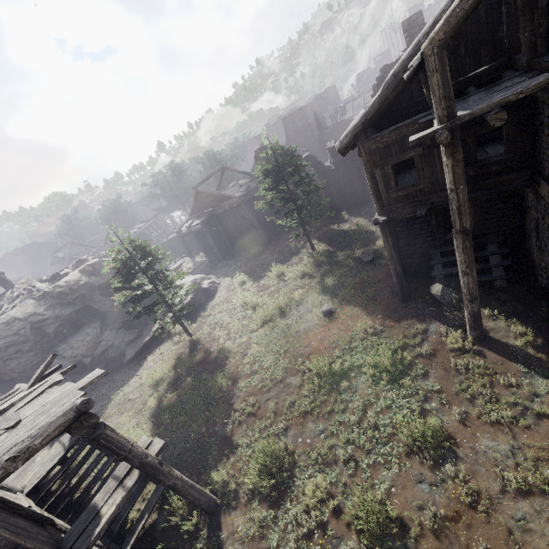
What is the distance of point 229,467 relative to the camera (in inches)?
373

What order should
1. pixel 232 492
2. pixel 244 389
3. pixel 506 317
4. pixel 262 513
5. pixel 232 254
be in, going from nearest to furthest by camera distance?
1. pixel 262 513
2. pixel 232 492
3. pixel 506 317
4. pixel 244 389
5. pixel 232 254

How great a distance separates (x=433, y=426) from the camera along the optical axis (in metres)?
7.49

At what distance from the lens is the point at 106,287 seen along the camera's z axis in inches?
851

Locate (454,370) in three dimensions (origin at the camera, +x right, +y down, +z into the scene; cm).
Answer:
(593, 315, 905)

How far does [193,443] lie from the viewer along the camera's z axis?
11008 millimetres

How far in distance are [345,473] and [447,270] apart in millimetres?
9428

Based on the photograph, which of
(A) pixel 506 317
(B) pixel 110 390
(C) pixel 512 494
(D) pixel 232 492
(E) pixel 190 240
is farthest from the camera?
(E) pixel 190 240

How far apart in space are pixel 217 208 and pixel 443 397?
25.8 m

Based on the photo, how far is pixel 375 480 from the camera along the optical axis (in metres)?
7.30

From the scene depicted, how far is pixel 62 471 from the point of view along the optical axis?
9125 mm

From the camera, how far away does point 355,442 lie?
27.6 ft

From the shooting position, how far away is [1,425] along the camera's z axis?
630 centimetres

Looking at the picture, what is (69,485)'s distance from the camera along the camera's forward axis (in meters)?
11.8

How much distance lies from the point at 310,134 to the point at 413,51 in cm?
3793

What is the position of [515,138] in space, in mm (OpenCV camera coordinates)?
(7009, -3961, 7996)

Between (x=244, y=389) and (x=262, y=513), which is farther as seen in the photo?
(x=244, y=389)

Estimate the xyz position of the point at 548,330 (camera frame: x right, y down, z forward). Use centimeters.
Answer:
(880, 180, 881)

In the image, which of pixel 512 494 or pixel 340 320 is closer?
pixel 512 494

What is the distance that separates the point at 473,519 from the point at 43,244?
9942cm

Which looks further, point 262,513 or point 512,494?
point 262,513

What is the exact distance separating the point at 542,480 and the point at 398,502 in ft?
10.2

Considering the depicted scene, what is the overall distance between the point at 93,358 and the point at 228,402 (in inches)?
467
